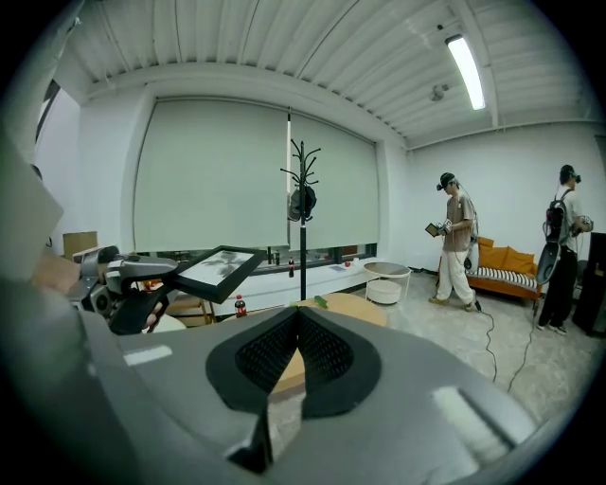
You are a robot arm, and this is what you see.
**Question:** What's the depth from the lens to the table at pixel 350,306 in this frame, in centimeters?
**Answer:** Around 87.3 cm.

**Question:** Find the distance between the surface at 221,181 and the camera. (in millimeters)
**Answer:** Around 1339 mm.

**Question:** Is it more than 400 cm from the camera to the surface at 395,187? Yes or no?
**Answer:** No.

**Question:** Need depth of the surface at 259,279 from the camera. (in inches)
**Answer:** Around 60.8 in.

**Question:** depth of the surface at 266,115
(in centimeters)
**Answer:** Around 146.4 cm.

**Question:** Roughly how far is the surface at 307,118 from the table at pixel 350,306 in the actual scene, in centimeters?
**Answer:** Around 229.9 cm.

